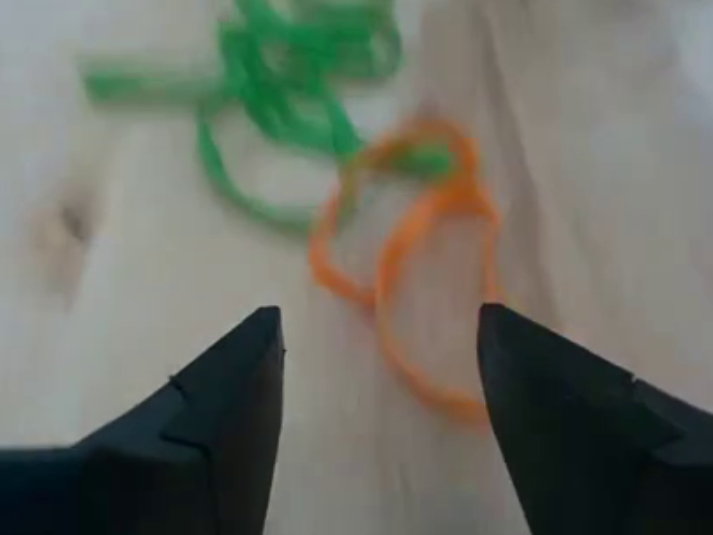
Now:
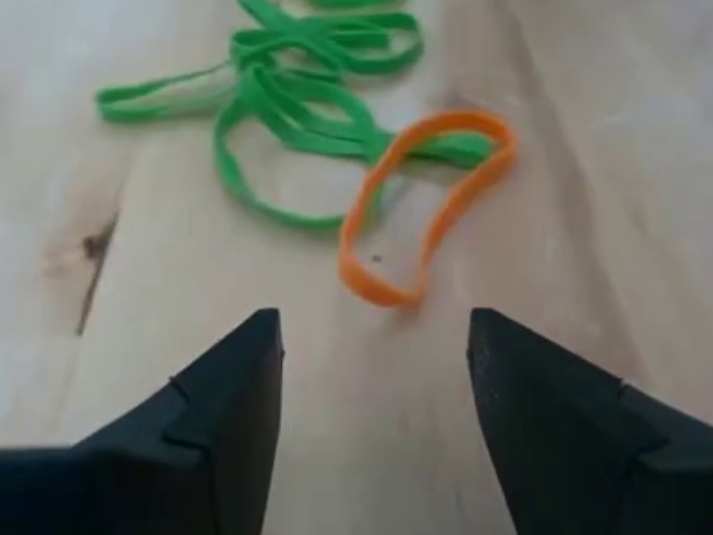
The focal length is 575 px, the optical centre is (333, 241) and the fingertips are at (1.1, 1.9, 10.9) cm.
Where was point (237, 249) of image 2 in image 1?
[217, 241]
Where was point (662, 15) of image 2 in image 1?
[625, 47]
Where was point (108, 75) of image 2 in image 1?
[97, 49]
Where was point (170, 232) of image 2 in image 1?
[154, 218]
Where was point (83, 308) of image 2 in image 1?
[70, 289]
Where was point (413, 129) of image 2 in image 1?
[389, 140]
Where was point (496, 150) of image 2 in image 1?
[462, 166]
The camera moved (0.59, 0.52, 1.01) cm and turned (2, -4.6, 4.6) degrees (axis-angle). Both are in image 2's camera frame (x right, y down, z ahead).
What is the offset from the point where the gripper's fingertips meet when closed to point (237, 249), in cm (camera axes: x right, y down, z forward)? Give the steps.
Match in image 1: (217, 241)
Lens distortion: small
With the camera's turn undone = (217, 241) rotated by (-2, 4.6, -4.6) degrees = (265, 268)
Parallax in x = 265 - 237 = 28 px
Pixels from centre = 265 - 333 = -68 px
Depth = (focal length · move right - pixels from centre · move ahead) / parallax = (575 · 0.59 - (-68) · 1.01) / 28 = (339.25 - (-68.68)) / 28 = 407.93 / 28 = 14.6 cm
Right of the camera = (x - centre x) · depth / focal length = (237 - 333) · 14.6 / 575 = -2.4 cm
Down from the camera = (y - centre y) · depth / focal length = (249 - 241) · 14.6 / 575 = 0.2 cm
Offset = (right, down, depth) - fingertips = (-2.4, 0.2, 14.6) - (1.1, 1.9, 10.9) = (-3.5, -1.7, 3.7) cm
Between the fingers? no
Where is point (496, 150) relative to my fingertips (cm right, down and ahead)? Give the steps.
Match in image 1: (462, 166)
Lens distortion: small
With the camera's turn undone = (462, 166) rotated by (-2, 4.6, -4.6) degrees = (505, 173)
Parallax in y = 173 - 150 = 23 px
Pixels from centre = 173 - 241 = -68 px
Depth = (focal length · move down - pixels from centre · move ahead) / parallax = (575 · 0.52 - (-68) · 1.01) / 23 = (299 - (-68.68)) / 23 = 367.68 / 23 = 16.0 cm
Right of the camera = (x - centre x) · depth / focal length = (496 - 333) · 16.0 / 575 = 4.5 cm
Down from the camera = (y - centre y) · depth / focal length = (150 - 241) · 16.0 / 575 = -2.5 cm
Offset = (right, down, depth) - fingertips = (4.5, -2.5, 16.0) - (1.1, 1.9, 10.9) = (3.4, -4.4, 5.1) cm
Between the fingers? no
